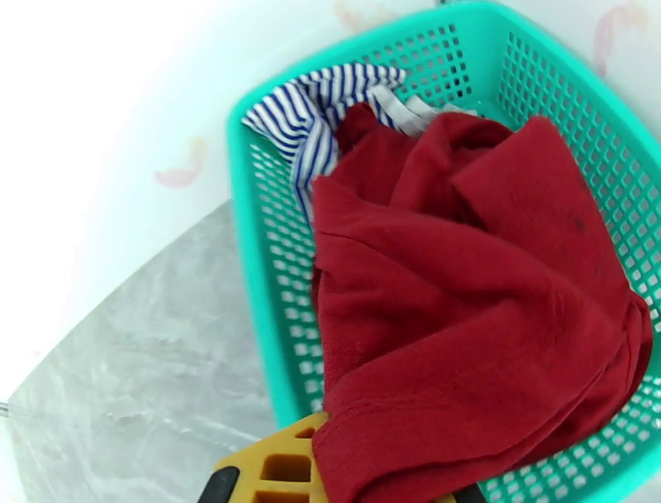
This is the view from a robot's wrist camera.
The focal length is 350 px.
Of the two, the spot at pixel <266, 467> and the spot at pixel <298, 406>, the one nearest the camera is the spot at pixel <266, 467>.
Looking at the spot at pixel <249, 83> and the spot at pixel <159, 263>, the one further back is the spot at pixel <159, 263>.
Of the pair the spot at pixel <230, 62> and the spot at pixel <581, 116>, the one farther out is the spot at pixel <230, 62>.
From the lens, the spot at pixel <229, 245> is about fourteen inches away.
